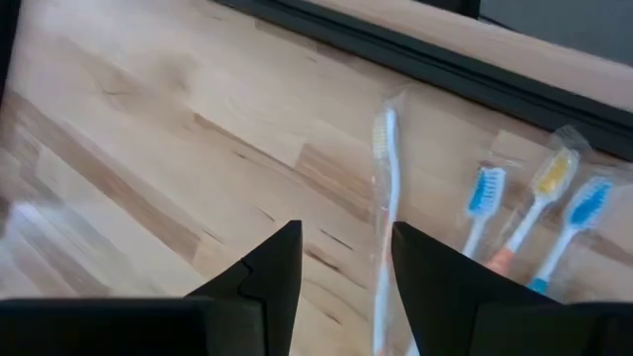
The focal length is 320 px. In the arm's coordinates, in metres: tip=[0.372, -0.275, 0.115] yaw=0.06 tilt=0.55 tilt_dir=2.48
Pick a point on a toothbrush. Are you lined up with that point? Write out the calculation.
Toothbrush: at (586, 207)
Where the gripper would land: (406, 205)
Offset right in the picture ≈ 0.097 m
Offset up in the picture ≈ 0.003 m
Picture right, in the arm's axes = (cos(yaw), sin(yaw)) = (cos(0.06), sin(0.06)) = (0.998, 0.060)
Picture up, in the arm's axes = (-sin(yaw), cos(yaw)) = (-0.060, 0.998)
Move = offset right * picture right + offset up * picture up = 0.097 * (0.998, 0.060) + 0.003 * (-0.060, 0.998) = (0.097, 0.009) m
Goal = tip + move = (0.372, -0.275) + (0.097, 0.009) = (0.469, -0.266) m
Distance to move = sqrt(0.097^2 + 0.009^2) = 0.097 m
Lined up (within 0.02 m)? 0.097 >= 0.02, so no
